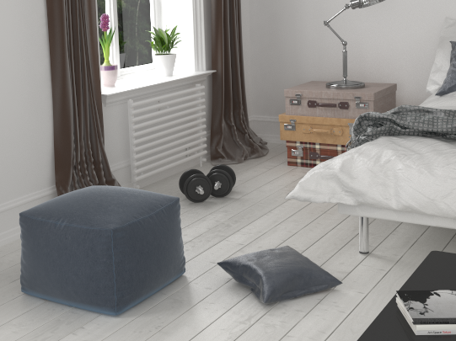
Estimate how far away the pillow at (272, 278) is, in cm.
320.7
